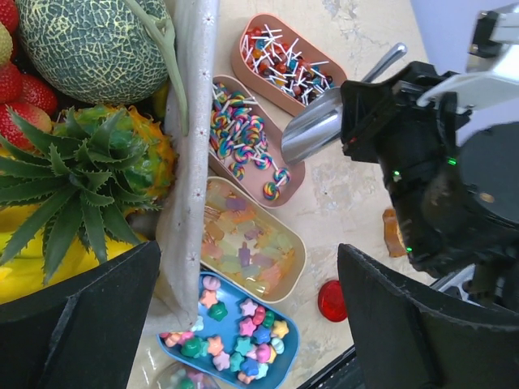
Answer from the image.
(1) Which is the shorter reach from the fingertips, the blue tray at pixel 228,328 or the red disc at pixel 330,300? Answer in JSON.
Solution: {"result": "blue tray"}
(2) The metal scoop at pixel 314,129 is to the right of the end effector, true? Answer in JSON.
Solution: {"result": true}
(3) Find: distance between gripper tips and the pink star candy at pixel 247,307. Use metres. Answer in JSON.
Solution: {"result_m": 0.296}
